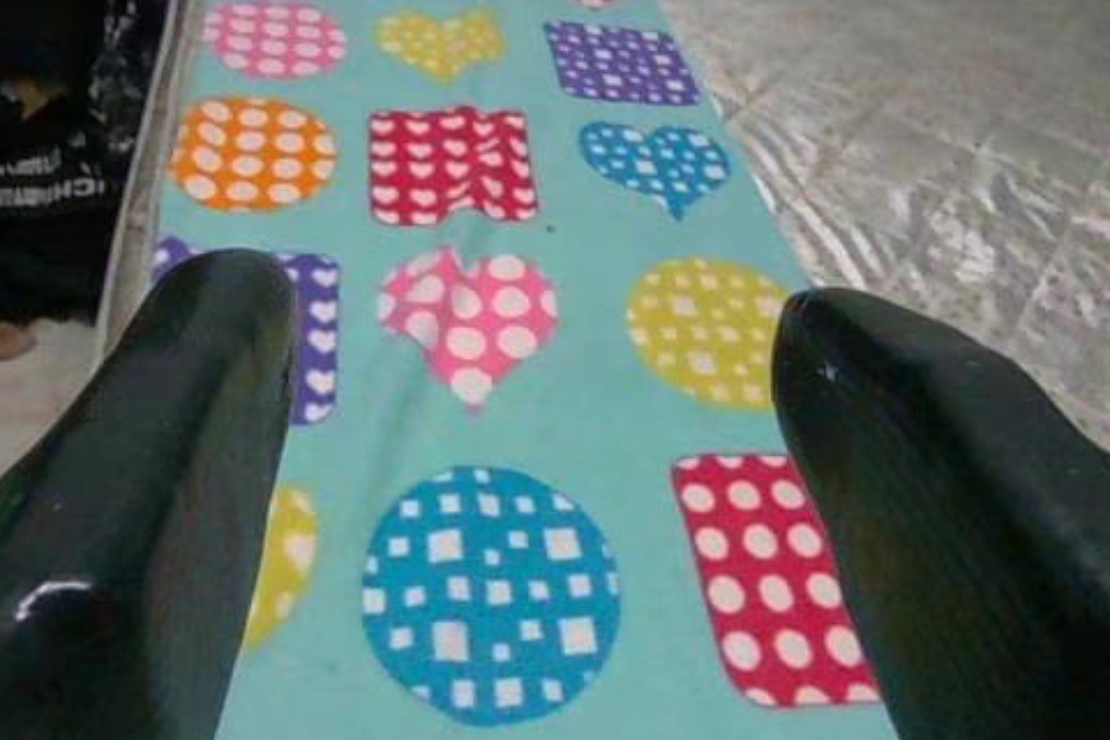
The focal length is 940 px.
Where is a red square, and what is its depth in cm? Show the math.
Position in the image: (439, 162)
Edge pixels: (369, 169), (530, 161)
Apparent size = √((530 - 369)² + (169 - 161)²) = 161 px
True size ≈ 12.6 cm
Distance from the camera = focal length · true size / apparent size = 940 · 12.6 / 161 = 73.6 cm
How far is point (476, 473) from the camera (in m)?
0.506
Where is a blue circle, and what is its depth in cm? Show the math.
Position in the image: (490, 600)
Edge pixels: (377, 526), (603, 665)
Apparent size = √((603 - 377)² + (665 - 526)²) = 265 px
True size ≈ 12.7 cm
Distance from the camera = focal length · true size / apparent size = 940 · 12.7 / 265 = 45.0 cm
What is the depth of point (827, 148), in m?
0.815
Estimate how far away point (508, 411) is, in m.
0.542
